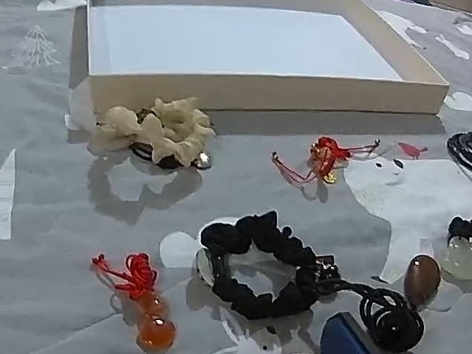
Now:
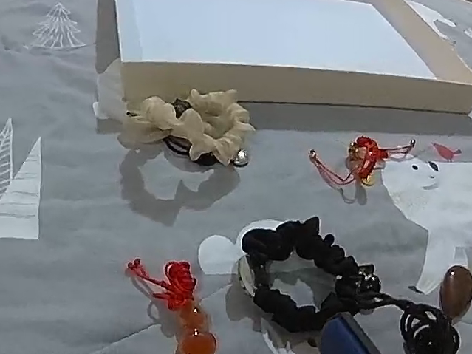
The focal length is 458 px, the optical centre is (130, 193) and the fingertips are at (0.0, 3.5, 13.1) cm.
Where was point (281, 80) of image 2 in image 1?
[246, 88]
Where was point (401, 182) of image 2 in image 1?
[364, 179]
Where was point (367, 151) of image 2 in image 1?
[327, 151]
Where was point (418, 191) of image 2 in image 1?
[381, 187]
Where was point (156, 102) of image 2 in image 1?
[120, 110]
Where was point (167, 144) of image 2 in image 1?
[133, 151]
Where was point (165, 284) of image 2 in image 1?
[126, 276]
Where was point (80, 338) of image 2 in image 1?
[46, 328]
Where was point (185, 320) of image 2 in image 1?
[145, 309]
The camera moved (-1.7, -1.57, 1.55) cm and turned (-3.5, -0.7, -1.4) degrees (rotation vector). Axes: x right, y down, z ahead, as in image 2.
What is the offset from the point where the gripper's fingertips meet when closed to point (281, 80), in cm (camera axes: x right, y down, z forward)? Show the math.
Same point in image 1: (246, 88)
Lens distortion: too large to triangulate
Depth by eye ~ 31.0 cm
Right of the camera ~ 10.8 cm
Down from the camera ~ -8.1 cm
Offset = (right, down, depth) - fingertips = (10.8, -8.1, 31.0) - (0.0, 3.5, 13.1) = (10.8, -11.6, 17.9) cm
If I closed now, would that point be between the fingertips? no
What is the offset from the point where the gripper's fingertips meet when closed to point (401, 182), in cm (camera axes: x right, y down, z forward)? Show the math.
Same point in image 1: (364, 179)
Lens distortion: too large to triangulate
Depth by eye ~ 27.7 cm
Right of the camera ~ 18.7 cm
Down from the camera ~ -0.8 cm
Offset = (right, down, depth) - fingertips = (18.7, -0.8, 27.7) - (0.0, 3.5, 13.1) = (18.7, -4.3, 14.6) cm
If I closed now, would that point be between the fingertips? no
